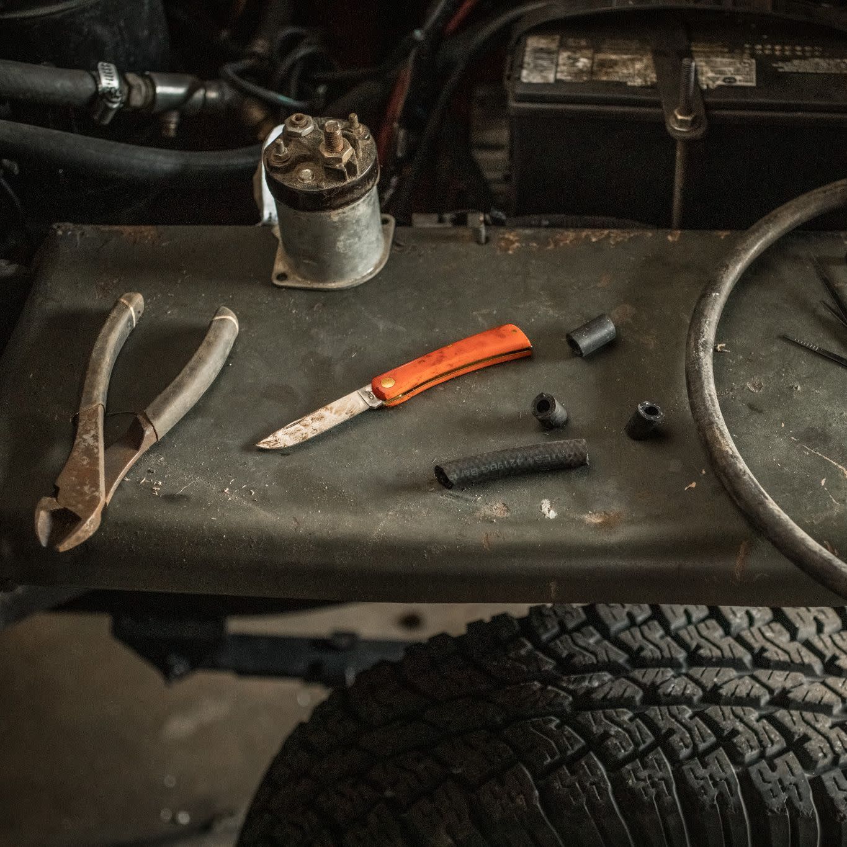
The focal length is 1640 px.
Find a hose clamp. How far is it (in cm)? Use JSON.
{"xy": [107, 93], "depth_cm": 117.6}
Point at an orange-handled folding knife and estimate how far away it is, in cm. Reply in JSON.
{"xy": [409, 382], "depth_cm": 100.0}
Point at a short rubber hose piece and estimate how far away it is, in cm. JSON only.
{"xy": [513, 461], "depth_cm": 95.5}
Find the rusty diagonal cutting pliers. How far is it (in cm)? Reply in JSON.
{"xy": [143, 432], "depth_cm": 97.4}
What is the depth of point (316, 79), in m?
1.319
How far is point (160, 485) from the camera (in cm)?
96.7
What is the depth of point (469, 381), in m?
1.017
